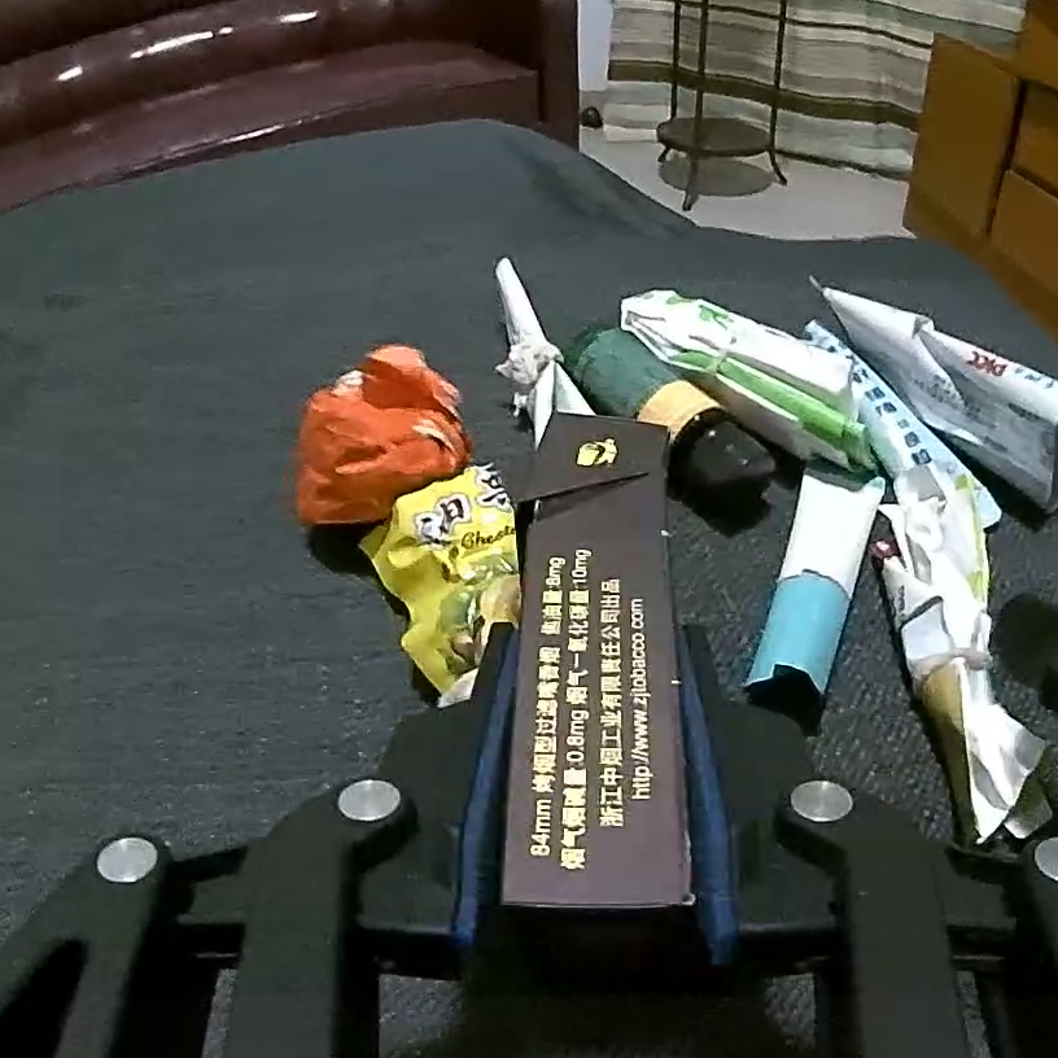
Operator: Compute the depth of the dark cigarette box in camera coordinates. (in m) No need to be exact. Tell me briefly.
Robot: Estimated at 0.10 metres.
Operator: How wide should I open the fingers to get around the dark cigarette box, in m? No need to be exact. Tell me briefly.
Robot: Looks like 0.02 metres.
